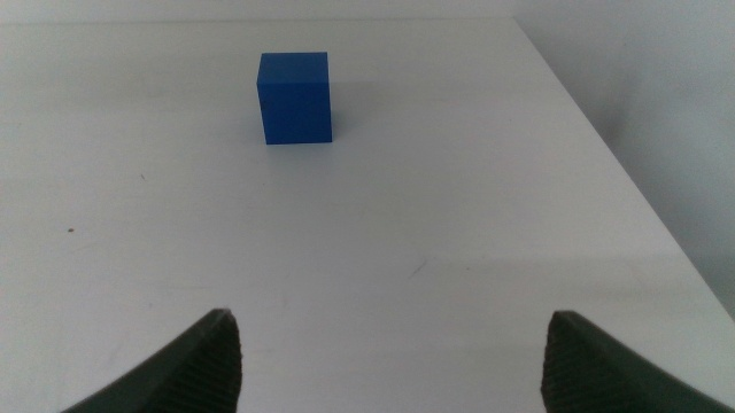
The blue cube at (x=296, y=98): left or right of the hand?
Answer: left
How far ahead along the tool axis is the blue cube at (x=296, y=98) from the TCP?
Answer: roughly 27.4 cm
